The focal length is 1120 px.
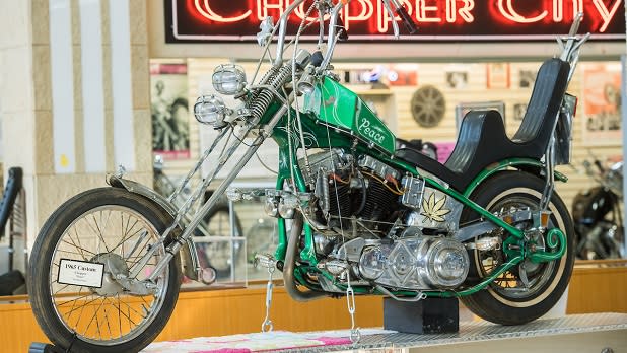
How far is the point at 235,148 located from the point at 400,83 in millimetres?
5934

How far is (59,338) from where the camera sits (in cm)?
373

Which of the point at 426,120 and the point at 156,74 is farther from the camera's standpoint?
the point at 426,120

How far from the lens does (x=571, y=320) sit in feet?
15.8

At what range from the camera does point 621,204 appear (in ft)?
35.6

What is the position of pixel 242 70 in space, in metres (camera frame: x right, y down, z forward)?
(-0.25, -0.38, 4.03)

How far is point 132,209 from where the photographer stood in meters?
3.91

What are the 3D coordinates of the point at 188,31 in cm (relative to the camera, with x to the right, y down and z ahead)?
(-84, -97, 751)

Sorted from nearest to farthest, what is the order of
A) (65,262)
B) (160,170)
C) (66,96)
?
1. (65,262)
2. (66,96)
3. (160,170)

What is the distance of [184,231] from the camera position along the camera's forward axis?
3.98 meters

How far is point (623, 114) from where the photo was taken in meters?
8.66

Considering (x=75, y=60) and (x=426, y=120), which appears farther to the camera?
(x=426, y=120)

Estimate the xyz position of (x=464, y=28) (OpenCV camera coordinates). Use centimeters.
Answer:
(109, -107, 806)

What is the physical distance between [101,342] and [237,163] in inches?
31.5

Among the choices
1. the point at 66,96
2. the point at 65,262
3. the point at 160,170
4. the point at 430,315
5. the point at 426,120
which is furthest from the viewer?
the point at 426,120

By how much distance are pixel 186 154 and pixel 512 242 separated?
497 centimetres

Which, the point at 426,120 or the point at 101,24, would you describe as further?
the point at 426,120

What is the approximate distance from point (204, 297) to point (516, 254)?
2.11 m

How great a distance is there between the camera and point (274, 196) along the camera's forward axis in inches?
160

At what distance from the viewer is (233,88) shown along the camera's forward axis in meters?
3.98

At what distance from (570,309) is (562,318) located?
213 centimetres

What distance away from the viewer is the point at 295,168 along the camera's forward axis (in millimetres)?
4133

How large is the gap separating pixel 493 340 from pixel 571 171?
700 cm
